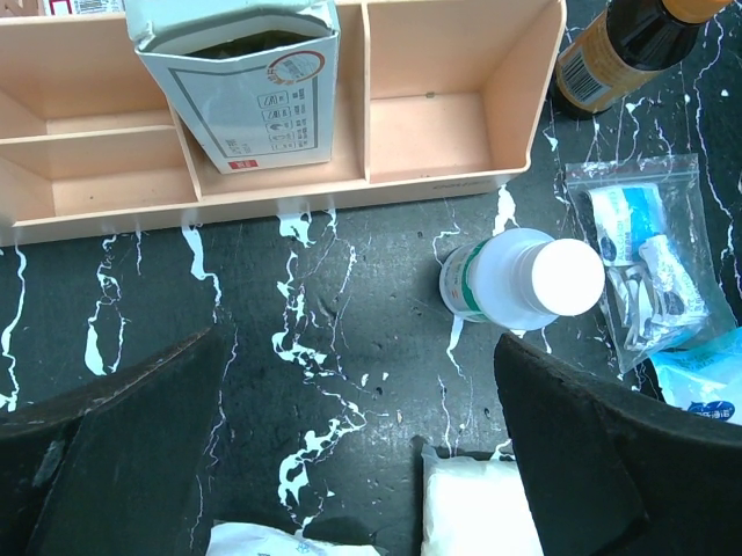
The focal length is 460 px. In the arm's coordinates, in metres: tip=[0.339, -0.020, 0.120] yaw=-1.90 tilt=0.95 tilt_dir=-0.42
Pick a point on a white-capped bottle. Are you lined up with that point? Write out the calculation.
White-capped bottle: at (522, 278)
Where the gripper would land if it went straight down: (335, 328)
Offset right in the picture ≈ 0.064 m
Offset up in the picture ≈ 0.022 m
Picture right, in the arm's axes = (cos(yaw), sin(yaw)) = (cos(-1.90), sin(-1.90)) = (-0.323, -0.946)
Picture up, in the arm's axes = (-sin(yaw), cos(yaw)) = (0.946, -0.323)
Move = offset right × picture right + offset up × picture up = 0.064 × (-0.323, -0.946) + 0.022 × (0.946, -0.323) = (0.000, -0.068) m
Target = tip + move = (0.339, -0.020) + (0.000, -0.068) = (0.339, -0.088) m
Length of the move = √(0.000² + (-0.068)²) = 0.068 m
Lined up (within 0.02 m)? 0.068 ≥ 0.02, so no
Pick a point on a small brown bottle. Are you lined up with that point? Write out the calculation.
Small brown bottle: at (640, 37)
Where the gripper would land if it went straight down: (335, 328)
Offset right in the picture ≈ 0.134 m
Offset up in the picture ≈ 0.137 m
Picture right, in the arm's axes = (cos(yaw), sin(yaw)) = (cos(-1.90), sin(-1.90)) = (-0.323, -0.946)
Picture up, in the arm's axes = (-sin(yaw), cos(yaw)) = (0.946, -0.323)
Move = offset right × picture right + offset up × picture up = 0.134 × (-0.323, -0.946) + 0.137 × (0.946, -0.323) = (0.086, -0.171) m
Target = tip + move = (0.339, -0.020) + (0.086, -0.171) = (0.425, -0.191) m
Length of the move = √(0.086² + (-0.171)²) = 0.191 m
Lined up (within 0.02 m)? 0.191 ≥ 0.02, so no
